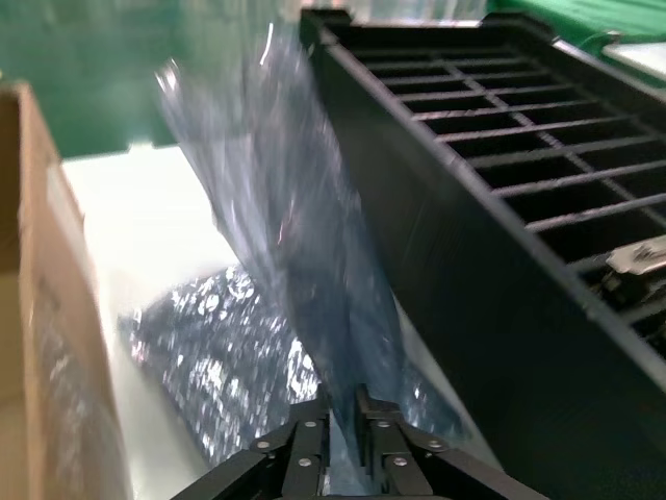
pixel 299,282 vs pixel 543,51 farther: pixel 543,51
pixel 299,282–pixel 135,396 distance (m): 0.192
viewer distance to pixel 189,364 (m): 0.285
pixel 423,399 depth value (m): 0.297
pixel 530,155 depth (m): 0.333
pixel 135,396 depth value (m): 0.285
